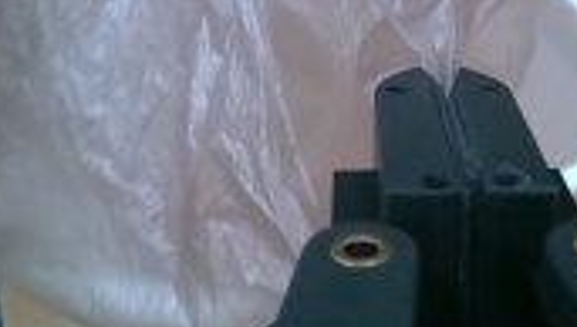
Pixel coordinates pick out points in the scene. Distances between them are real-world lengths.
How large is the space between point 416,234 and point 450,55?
0.193 feet

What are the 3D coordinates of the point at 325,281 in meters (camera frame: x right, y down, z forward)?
(0.004, 0.010, 0.068)

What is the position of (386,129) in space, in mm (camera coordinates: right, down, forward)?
(12, -4, 92)

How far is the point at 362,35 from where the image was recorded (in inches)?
5.46

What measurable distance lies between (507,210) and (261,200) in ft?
0.204

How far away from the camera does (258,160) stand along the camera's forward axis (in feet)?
0.444

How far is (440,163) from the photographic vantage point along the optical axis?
8.3cm

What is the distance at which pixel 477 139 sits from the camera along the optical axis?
0.089 metres

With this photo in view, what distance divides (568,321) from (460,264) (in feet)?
0.054

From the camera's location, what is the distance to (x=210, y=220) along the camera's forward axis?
0.137 metres

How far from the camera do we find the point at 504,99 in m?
0.103

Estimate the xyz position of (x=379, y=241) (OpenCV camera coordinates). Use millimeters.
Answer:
(9, 7, 72)

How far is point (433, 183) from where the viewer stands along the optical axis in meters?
0.082

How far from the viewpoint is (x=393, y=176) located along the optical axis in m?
0.082

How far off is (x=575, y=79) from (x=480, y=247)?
0.378 feet

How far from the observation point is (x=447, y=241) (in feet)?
0.259

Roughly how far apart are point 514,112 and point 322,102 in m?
0.047
